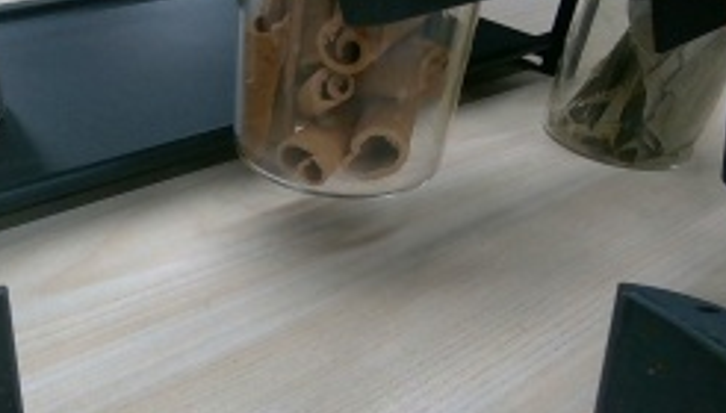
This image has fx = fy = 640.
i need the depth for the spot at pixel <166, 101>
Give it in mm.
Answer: 290 mm
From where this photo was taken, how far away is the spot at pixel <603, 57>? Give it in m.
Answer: 0.285 m
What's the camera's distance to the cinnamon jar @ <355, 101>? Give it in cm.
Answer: 18.6 cm
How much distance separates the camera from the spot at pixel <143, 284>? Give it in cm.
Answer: 19.4 cm
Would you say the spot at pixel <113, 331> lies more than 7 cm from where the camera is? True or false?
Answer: true
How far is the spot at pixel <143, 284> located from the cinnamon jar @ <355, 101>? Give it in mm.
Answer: 86 mm
